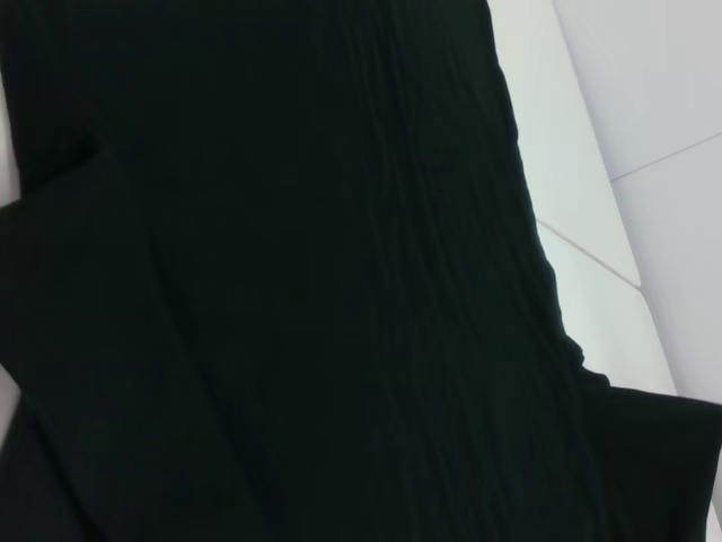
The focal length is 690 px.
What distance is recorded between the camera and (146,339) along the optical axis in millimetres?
243

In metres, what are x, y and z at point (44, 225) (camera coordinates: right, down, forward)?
(-0.100, -0.016, 0.224)

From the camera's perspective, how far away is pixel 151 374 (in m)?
0.24

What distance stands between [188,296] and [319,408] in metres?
0.08

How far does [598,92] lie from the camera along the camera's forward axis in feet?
3.29

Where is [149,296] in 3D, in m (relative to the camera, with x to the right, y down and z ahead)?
(-0.075, 0.008, 0.252)

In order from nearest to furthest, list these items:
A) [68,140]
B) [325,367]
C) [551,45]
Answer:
[68,140] < [325,367] < [551,45]

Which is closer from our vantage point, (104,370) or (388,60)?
(104,370)

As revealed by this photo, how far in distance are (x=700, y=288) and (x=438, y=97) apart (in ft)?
1.67

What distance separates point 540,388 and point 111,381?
0.37 metres

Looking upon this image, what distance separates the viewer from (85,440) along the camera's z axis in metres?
0.21

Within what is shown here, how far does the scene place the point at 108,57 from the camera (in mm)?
286

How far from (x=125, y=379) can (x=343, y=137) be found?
232 mm

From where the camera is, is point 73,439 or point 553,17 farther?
point 553,17

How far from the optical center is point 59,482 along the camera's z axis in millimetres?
200

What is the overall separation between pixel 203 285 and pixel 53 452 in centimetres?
9.6

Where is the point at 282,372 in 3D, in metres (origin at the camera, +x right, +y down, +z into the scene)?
(-0.031, 0.042, 0.299)

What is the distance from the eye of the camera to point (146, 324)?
0.24m

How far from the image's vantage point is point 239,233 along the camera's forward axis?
310 mm

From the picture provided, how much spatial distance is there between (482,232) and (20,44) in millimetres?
358

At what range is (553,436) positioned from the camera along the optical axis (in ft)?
1.64

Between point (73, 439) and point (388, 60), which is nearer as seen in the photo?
point (73, 439)

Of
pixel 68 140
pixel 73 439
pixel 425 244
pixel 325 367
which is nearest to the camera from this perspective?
pixel 73 439
